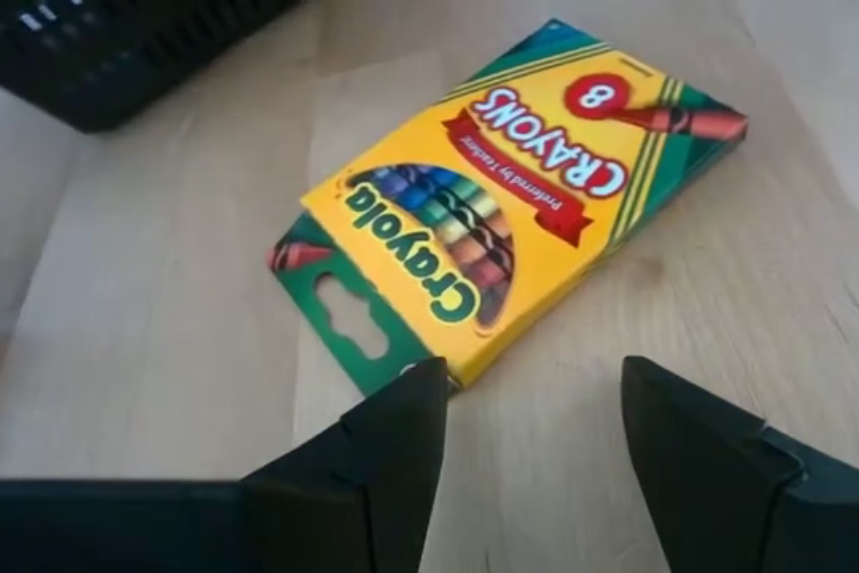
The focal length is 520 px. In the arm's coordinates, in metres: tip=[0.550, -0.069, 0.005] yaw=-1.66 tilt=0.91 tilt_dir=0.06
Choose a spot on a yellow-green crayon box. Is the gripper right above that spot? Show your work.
Yellow-green crayon box: pixel (460, 225)
Where the gripper would land: (536, 393)
Offset right in the picture ~ -0.016 m
Offset up in the picture ~ 0.040 m
Picture right, in the arm's axes = (cos(yaw), sin(yaw)) = (cos(-1.66), sin(-1.66)) = (-0.089, -0.996)
Picture up, in the arm's axes = (-sin(yaw), cos(yaw)) = (0.996, -0.089)
Move = offset right * picture right + offset up * picture up = -0.016 * (-0.089, -0.996) + 0.040 * (0.996, -0.089) = (0.041, 0.012) m
Target = tip + move = (0.550, -0.069) + (0.041, 0.012) = (0.591, -0.057) m
Distance to move = sqrt(0.041**2 + 0.012**2) = 0.043 m
Lined up (within 0.02 m)? 0.043 >= 0.02, so no
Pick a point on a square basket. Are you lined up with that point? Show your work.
Square basket: pixel (89, 56)
Where the gripper would land: (536, 393)
Offset right in the picture ~ -0.153 m
Offset up in the picture ~ 0.129 m
Picture right, in the arm's axes = (cos(yaw), sin(yaw)) = (cos(-1.66), sin(-1.66)) = (-0.089, -0.996)
Picture up, in the arm's axes = (-sin(yaw), cos(yaw)) = (0.996, -0.089)
Move = offset right * picture right + offset up * picture up = -0.153 * (-0.089, -0.996) + 0.129 * (0.996, -0.089) = (0.142, 0.141) m
Target = tip + move = (0.550, -0.069) + (0.142, 0.141) = (0.692, 0.072) m
Distance to move = sqrt(0.142**2 + 0.141**2) = 0.200 m
Lined up (within 0.02 m)? 0.200 >= 0.02, so no
